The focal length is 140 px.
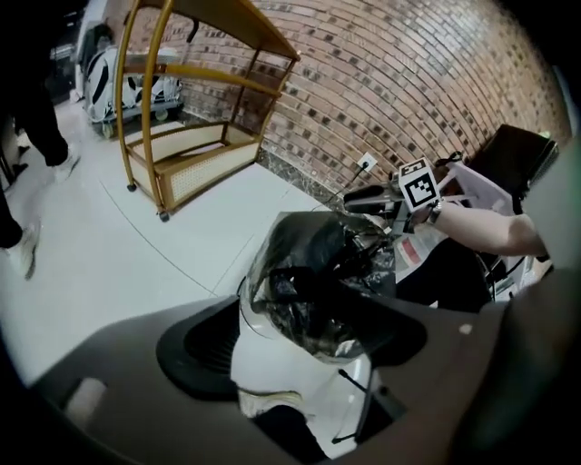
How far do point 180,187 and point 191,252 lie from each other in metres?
0.223

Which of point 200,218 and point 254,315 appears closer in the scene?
point 254,315

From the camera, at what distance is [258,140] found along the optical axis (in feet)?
2.327

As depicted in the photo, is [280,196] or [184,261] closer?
[184,261]

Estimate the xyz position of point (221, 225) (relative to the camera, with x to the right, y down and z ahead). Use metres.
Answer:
(-0.281, -0.016, 0.499)

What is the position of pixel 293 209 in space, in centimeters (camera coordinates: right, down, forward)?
(-0.2, -11.6, 76.5)

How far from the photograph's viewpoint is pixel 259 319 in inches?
14.45

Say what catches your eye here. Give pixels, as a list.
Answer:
- white shoe (263, 398)

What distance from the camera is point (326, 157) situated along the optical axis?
76.3 centimetres

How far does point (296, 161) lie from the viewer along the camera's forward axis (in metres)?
0.829

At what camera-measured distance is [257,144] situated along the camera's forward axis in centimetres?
72.7

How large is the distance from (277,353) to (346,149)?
3.202 feet

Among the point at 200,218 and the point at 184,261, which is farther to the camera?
the point at 200,218

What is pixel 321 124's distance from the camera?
650 millimetres

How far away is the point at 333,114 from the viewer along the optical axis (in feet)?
1.960

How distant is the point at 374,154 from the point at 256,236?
77.4cm

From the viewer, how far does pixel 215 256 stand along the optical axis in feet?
1.379

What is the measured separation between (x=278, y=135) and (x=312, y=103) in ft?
0.921
